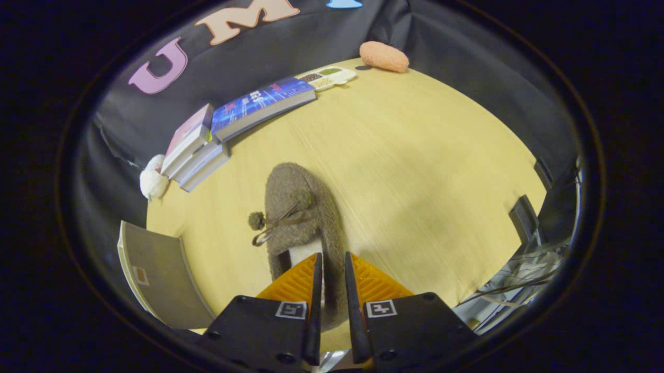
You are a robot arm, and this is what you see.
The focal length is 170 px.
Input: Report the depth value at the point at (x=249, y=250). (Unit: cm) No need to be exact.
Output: 25 centimetres.
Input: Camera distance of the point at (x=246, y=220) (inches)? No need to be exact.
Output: 11 inches.
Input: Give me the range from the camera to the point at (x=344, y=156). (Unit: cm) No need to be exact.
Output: 29 centimetres.
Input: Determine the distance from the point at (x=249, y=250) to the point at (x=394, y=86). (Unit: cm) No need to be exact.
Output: 55 centimetres.
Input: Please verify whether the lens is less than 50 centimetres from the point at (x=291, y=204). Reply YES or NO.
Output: YES.
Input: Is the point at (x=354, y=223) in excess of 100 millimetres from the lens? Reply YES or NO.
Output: YES.
